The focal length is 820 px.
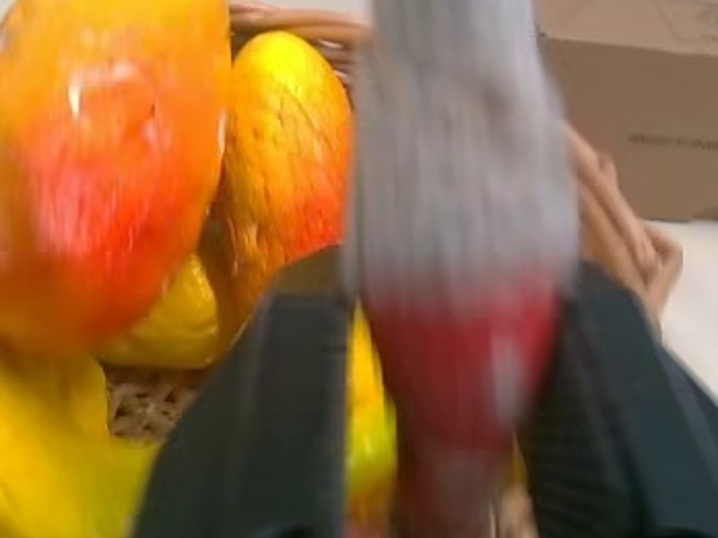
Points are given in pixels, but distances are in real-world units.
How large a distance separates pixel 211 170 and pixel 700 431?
0.434ft

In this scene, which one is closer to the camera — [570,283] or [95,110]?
[570,283]

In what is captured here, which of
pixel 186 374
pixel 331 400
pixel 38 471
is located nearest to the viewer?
pixel 331 400

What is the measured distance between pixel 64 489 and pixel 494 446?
97mm

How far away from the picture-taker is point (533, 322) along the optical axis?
74mm

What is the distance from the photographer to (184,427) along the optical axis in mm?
68

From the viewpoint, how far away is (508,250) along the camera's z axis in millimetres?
72

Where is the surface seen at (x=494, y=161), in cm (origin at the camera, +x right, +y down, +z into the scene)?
(1.2, -0.9, 7.0)

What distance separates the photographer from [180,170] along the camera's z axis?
0.167 metres

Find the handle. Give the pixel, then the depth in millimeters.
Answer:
(450, 363), 76 millimeters

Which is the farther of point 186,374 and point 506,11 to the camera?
point 186,374

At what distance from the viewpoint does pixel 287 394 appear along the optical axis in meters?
0.065

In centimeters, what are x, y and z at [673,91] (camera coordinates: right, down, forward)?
(12.3, -7.0, 31.5)

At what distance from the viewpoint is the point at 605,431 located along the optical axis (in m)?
0.065

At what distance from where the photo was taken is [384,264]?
7.4 centimetres

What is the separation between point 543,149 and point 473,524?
0.044 metres

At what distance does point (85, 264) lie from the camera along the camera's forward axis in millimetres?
155
